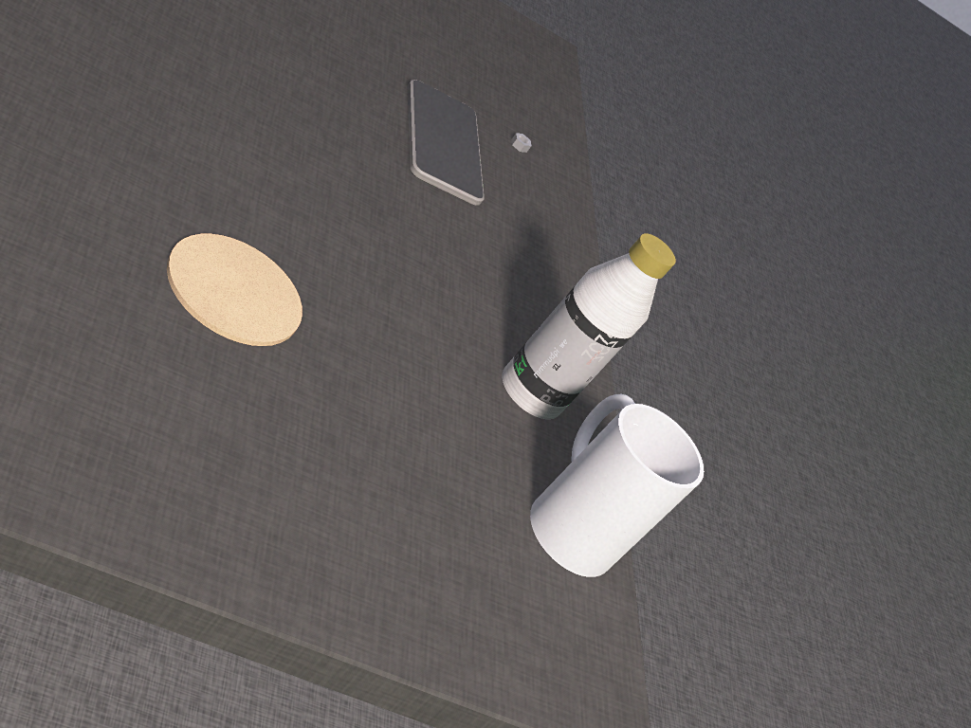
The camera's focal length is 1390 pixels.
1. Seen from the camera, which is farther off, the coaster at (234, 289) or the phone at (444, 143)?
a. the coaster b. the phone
b
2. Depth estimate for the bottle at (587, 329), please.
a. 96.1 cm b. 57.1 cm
a
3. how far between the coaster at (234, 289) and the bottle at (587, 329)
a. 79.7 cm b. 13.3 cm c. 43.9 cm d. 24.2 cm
d
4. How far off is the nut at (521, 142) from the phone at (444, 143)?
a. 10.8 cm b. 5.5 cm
a
